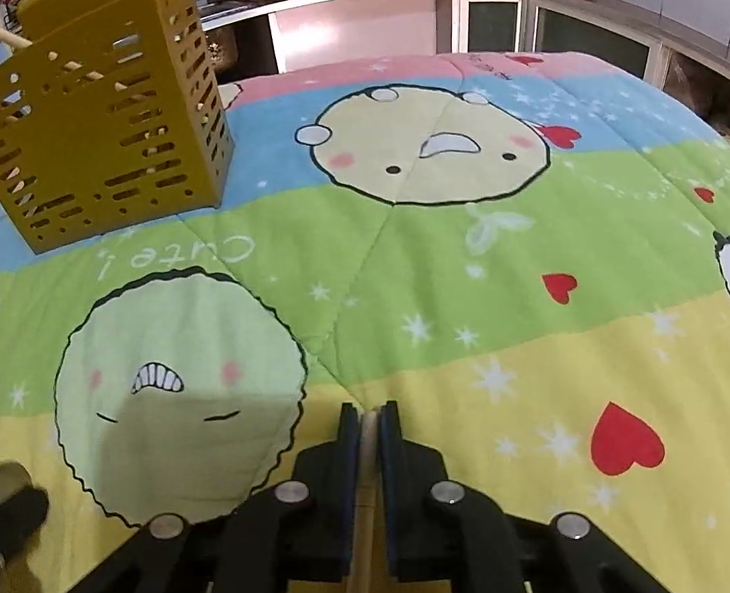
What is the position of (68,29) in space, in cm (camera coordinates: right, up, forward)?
(-14.0, 12.8, 12.2)

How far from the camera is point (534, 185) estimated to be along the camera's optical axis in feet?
0.617

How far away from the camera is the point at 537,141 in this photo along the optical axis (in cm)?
21.6

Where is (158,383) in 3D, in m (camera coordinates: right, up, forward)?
(-0.079, -0.033, 0.140)

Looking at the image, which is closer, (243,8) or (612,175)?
(612,175)

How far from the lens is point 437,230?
0.574ft

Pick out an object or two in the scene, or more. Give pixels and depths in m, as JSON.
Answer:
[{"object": "pale wooden chopstick", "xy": [357, 586], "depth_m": 0.092}, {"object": "cartoon quilt", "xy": [497, 283], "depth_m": 0.151}]

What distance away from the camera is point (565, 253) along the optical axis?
156mm

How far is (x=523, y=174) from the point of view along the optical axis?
19.4 cm

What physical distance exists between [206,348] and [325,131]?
0.532 ft

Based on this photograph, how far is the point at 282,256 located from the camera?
17.7cm

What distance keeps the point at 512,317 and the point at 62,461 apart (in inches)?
7.21

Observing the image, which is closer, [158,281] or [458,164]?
[158,281]

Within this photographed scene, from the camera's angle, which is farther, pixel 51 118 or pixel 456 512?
pixel 51 118

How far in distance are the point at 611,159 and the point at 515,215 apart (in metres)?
0.094

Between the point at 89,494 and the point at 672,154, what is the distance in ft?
1.168

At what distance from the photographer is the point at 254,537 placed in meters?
0.063

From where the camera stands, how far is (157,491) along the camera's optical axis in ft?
0.371
